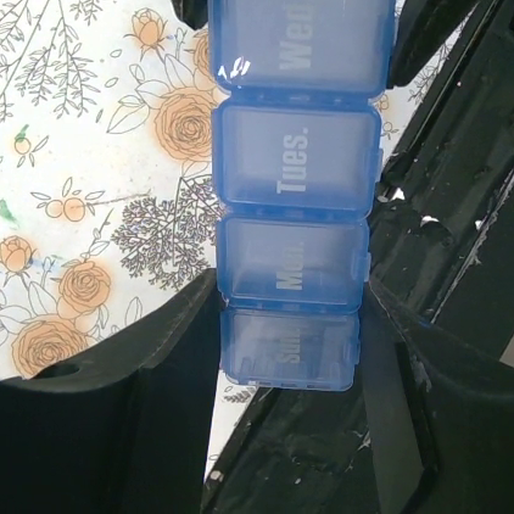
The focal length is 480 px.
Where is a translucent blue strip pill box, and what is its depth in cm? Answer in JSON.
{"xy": [300, 29], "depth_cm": 10.3}
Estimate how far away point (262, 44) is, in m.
0.10
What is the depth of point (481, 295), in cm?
30.2
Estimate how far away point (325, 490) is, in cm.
29.8
